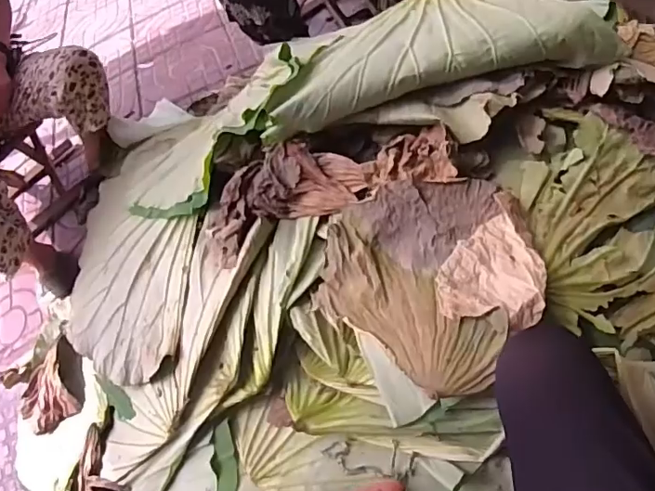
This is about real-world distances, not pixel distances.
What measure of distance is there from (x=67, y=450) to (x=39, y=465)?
94 millimetres

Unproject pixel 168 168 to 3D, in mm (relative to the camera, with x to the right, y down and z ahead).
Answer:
(-314, -147, 1071)

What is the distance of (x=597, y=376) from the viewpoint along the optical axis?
0.42 m

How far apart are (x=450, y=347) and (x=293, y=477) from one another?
0.30 meters

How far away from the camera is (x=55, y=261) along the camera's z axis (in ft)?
3.82

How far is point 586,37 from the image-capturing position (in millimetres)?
669

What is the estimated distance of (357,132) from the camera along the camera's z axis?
2.683 ft

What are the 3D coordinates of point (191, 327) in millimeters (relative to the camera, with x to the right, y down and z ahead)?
(-208, 118, 837)

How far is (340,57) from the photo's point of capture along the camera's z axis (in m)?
0.79

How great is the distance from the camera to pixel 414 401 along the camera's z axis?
2.061 ft

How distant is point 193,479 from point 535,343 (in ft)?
1.85

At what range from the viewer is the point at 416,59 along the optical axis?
713mm

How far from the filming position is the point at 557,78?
0.73m

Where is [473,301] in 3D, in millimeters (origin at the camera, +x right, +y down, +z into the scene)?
(161, 62, 615)

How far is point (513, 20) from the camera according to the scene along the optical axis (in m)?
0.70
